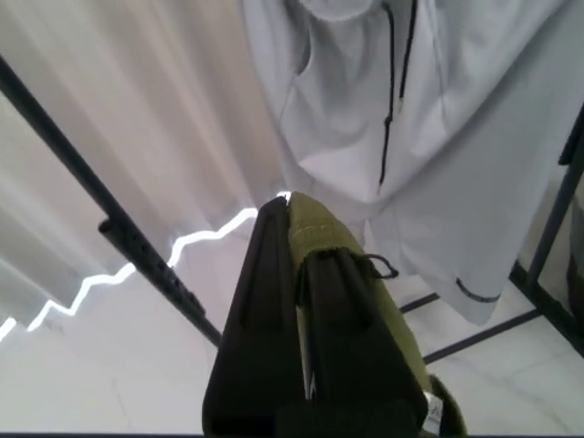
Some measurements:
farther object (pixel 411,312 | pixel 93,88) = Pixel 411,312.
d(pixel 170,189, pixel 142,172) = 4 inches.
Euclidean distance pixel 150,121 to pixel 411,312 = 34 inches.
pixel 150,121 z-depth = 41 inches.
